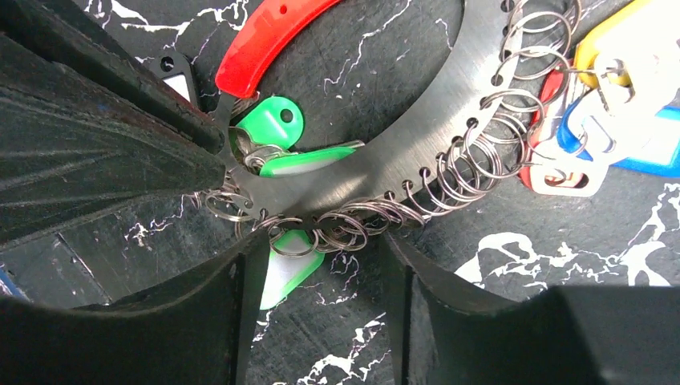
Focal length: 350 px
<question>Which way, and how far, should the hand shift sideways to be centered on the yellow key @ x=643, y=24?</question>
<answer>10.3 cm to the right.</answer>
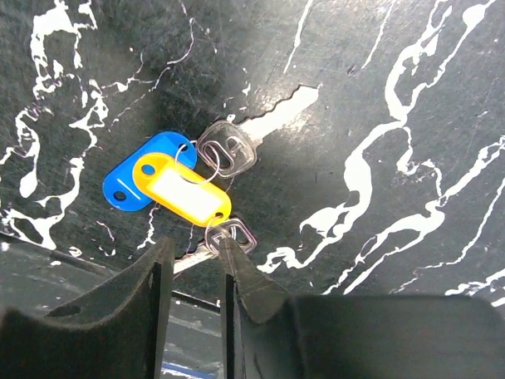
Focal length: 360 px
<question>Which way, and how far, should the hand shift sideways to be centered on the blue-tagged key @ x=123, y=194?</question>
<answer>3.3 cm to the left.</answer>
